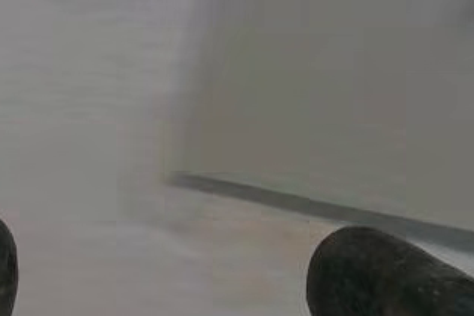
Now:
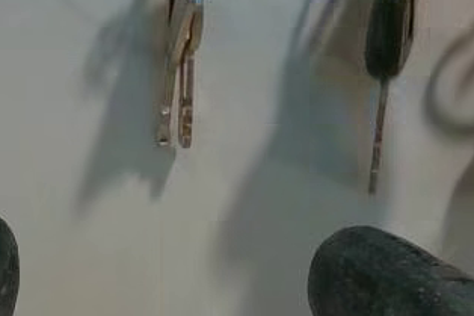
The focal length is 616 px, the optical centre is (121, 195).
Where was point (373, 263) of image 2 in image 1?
on the gripper
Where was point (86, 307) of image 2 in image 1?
[402, 174]
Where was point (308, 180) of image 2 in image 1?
out of view
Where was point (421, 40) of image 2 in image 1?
out of view
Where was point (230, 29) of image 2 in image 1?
out of view
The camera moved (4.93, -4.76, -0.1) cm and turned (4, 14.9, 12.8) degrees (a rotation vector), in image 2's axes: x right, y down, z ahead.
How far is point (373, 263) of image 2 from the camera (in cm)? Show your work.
Same point in image 1: it moves with the camera, so can't triangulate
Depth ≈ 8.7 cm
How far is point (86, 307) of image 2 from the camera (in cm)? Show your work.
Same point in image 1: (402, 174)
Lens distortion: small
Without the rotation = (402, 174) rotated by (-4, -14.9, -12.8) degrees = (220, 177)
Disparity in x = 220 - 86 = 134 px
Pixels from centre = 220 - 121 = 99 px
Depth = (focal length · move right - pixels from centre · move ahead) / disparity = (616 · 4.93 - 99 · (-0.1)) / 134 = (3036.88 - (-9.9)) / 134 = 3046.78 / 134 = 22.7 cm
